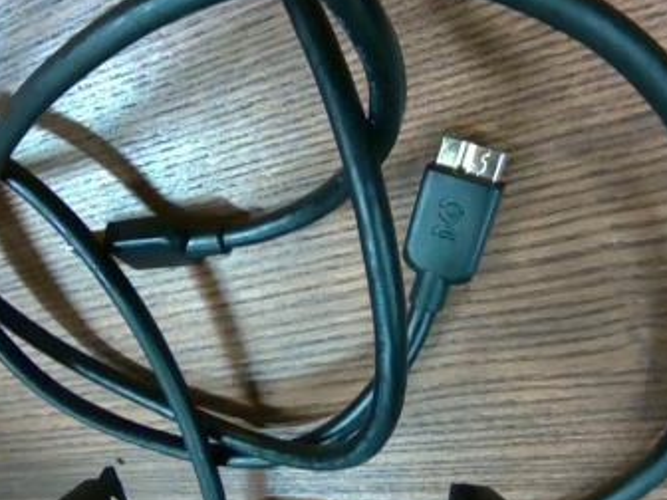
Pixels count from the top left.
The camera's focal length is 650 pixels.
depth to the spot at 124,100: 15 centimeters
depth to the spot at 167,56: 14 centimeters
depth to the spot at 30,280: 17 centimeters
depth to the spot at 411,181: 13 centimeters
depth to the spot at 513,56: 12 centimeters
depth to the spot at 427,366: 14 centimeters
